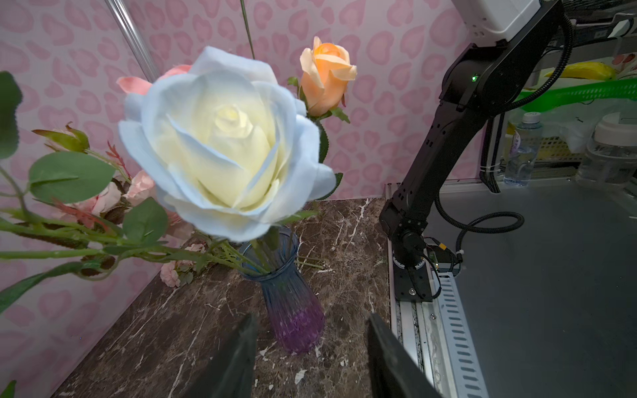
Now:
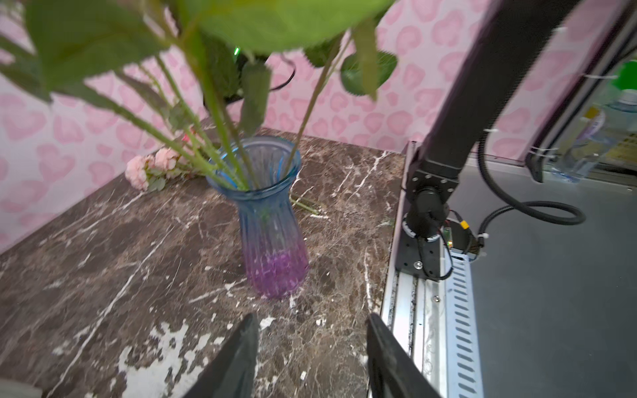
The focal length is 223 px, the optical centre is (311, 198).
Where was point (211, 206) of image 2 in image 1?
[234, 285]
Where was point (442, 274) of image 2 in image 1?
[433, 293]
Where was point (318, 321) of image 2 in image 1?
[341, 363]
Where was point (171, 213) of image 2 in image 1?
[203, 301]
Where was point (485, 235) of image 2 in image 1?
[461, 251]
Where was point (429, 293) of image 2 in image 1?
[426, 313]
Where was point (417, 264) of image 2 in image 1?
[411, 290]
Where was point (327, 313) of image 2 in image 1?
[348, 354]
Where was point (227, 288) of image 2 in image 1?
[262, 354]
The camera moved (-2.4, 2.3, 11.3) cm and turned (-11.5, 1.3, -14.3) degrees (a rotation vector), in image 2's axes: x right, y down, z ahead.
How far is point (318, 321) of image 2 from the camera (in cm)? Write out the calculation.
In image 1: (341, 363)
Lens distortion: small, but non-square pixels can throw off triangulation
Depth ≈ 33.5 cm
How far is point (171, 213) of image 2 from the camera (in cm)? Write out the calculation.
In image 1: (203, 301)
Lens distortion: small, but non-square pixels can throw off triangulation
Depth ≈ 49.8 cm
